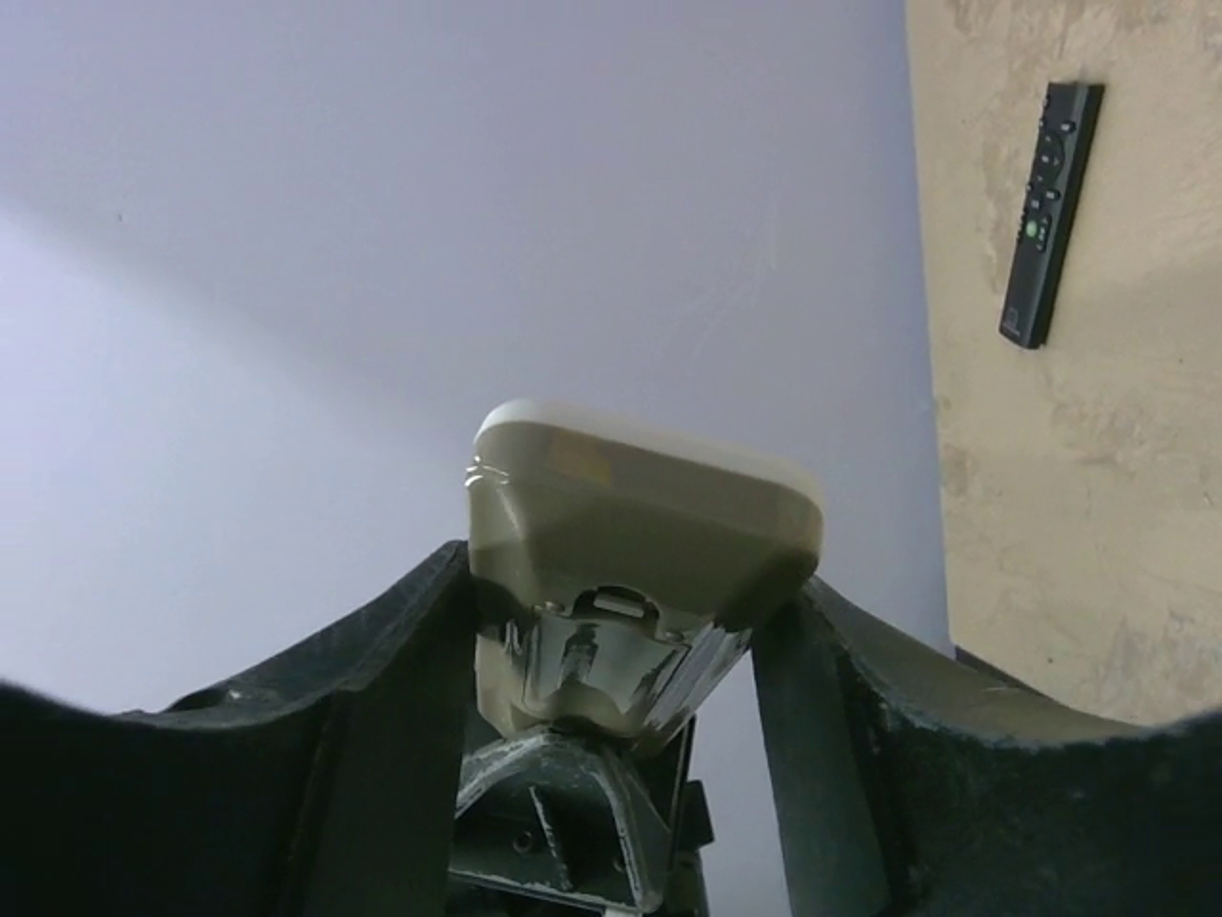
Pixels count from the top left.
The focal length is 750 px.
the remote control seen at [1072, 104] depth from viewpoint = 41.0 cm
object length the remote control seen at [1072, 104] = 14.7 cm
